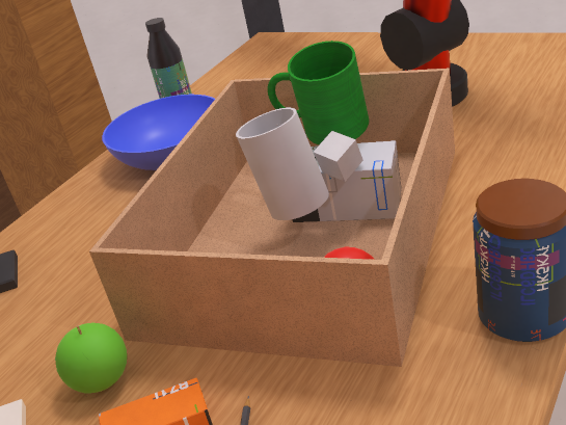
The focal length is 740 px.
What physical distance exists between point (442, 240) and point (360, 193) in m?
0.110

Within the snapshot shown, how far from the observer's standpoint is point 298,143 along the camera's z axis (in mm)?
796

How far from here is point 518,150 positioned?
972 mm

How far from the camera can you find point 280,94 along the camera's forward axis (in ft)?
3.352

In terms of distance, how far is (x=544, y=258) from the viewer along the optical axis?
629mm

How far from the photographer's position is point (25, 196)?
2280mm

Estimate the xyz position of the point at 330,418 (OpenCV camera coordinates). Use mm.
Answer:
(42, 182, 655)

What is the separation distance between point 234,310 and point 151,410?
4.78 inches

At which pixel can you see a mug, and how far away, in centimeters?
[283,163], 79.3 centimeters

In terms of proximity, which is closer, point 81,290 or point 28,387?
point 28,387

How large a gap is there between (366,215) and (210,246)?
0.637 ft

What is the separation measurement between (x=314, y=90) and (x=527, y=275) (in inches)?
13.57

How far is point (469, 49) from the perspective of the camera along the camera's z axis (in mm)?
1274

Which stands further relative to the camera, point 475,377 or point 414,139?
point 414,139

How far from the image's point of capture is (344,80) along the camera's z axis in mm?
862

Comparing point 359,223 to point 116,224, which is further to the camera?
point 359,223

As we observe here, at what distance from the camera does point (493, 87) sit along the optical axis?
44.71 inches

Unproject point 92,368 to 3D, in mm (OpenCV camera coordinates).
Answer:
(-181, 148, 700)

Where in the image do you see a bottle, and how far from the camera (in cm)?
(165,61), 118.0 cm
